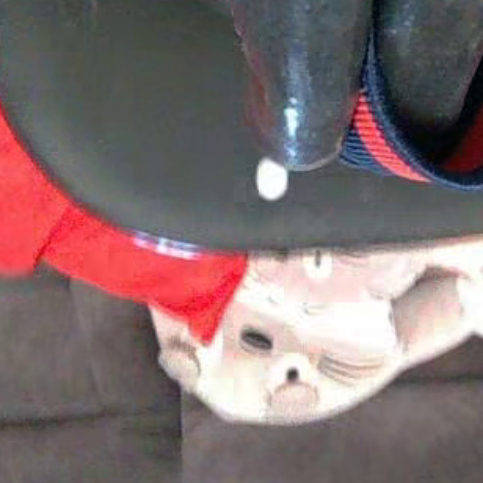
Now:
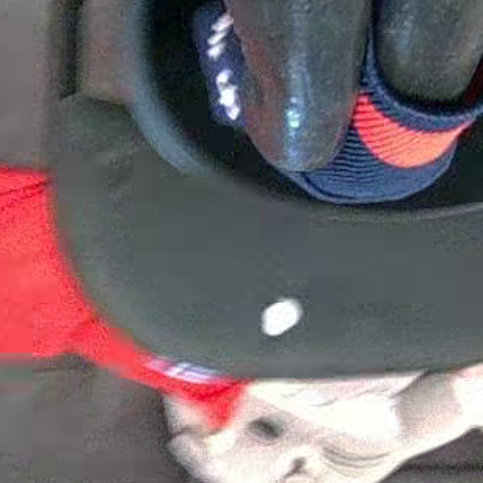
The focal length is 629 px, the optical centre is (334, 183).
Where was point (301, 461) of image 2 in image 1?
[296, 372]
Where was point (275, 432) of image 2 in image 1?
[268, 342]
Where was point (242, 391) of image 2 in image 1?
[230, 300]
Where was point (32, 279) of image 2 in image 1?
out of view
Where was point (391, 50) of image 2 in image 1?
on the gripper
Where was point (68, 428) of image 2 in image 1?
[44, 349]
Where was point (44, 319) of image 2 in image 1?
[8, 227]
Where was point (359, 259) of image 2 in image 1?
hidden
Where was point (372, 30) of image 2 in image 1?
on the gripper
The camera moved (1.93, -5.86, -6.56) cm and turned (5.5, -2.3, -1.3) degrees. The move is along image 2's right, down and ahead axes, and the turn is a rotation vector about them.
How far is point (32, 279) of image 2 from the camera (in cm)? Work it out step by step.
In image 1: out of view, so can't triangulate
Depth by eye ≈ 69.1 cm
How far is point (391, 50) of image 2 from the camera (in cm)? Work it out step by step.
In image 1: it moves with the camera, so can't triangulate
Depth by eye ≈ 6.9 cm
